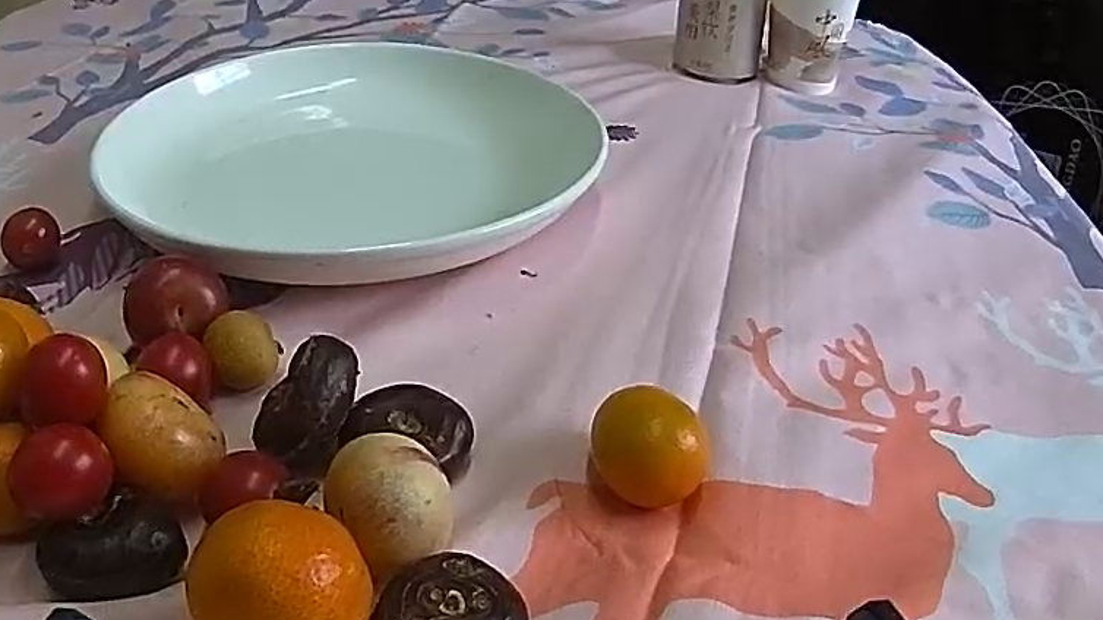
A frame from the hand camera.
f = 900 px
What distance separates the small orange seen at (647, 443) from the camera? 0.269 m
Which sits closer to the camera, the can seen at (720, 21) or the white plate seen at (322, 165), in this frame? the white plate
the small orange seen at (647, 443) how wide 0.037 m
